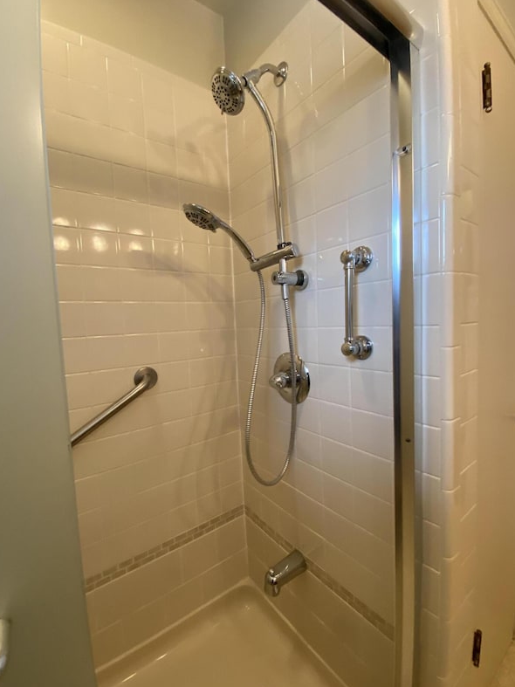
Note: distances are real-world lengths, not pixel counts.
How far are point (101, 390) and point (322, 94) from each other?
1.13 m

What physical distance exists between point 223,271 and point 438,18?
35.1 inches

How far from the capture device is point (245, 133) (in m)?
1.14

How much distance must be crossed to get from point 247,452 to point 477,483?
0.67 meters

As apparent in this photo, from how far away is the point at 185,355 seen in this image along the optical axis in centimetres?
117

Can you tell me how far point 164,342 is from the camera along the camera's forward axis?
1116mm

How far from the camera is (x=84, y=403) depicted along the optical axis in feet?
3.18

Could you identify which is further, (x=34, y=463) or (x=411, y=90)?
(x=411, y=90)

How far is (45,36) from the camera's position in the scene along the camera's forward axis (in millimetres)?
874

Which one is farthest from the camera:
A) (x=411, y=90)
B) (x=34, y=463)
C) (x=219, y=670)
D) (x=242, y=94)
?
(x=219, y=670)

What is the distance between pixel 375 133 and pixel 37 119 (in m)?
0.72

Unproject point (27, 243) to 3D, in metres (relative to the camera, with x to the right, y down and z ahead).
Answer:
(-0.26, -0.12, 0.34)

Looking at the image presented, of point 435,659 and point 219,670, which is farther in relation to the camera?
point 219,670

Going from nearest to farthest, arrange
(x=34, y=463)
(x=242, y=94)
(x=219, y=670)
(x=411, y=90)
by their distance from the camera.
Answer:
(x=34, y=463) → (x=411, y=90) → (x=242, y=94) → (x=219, y=670)

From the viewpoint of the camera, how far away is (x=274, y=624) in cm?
121

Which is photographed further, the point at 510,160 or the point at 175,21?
the point at 175,21

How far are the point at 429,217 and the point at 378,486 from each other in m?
0.67

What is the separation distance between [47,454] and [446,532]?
2.57 ft

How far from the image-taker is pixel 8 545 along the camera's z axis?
0.34 m

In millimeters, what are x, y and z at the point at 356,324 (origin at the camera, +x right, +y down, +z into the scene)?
(270, -53, 822)

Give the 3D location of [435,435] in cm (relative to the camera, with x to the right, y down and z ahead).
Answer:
(39, 20, 66)

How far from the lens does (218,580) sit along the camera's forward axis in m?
1.29

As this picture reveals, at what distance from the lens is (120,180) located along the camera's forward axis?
101cm
